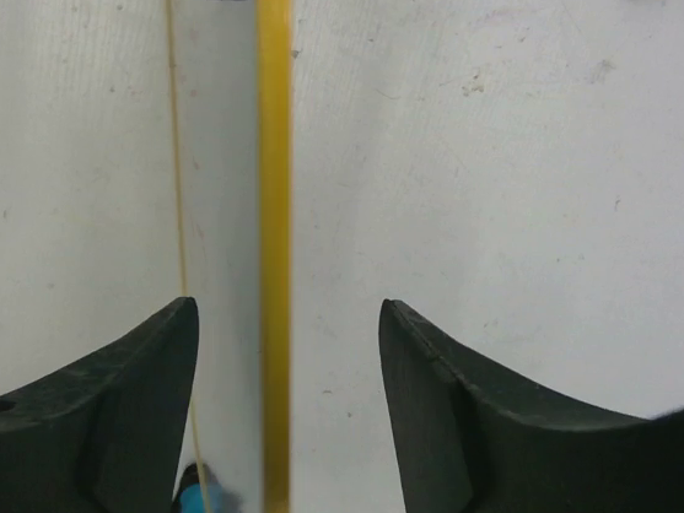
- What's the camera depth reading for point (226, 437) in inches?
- ~16.8 in
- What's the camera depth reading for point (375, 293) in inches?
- ~16.3 in
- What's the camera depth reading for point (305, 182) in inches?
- ~14.9 in
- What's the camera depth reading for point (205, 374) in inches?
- ~16.0 in
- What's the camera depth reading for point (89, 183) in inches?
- ~13.7 in
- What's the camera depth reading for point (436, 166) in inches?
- ~15.4 in
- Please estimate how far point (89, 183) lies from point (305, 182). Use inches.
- ~5.9 in
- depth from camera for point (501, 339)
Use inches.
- ~17.6 in
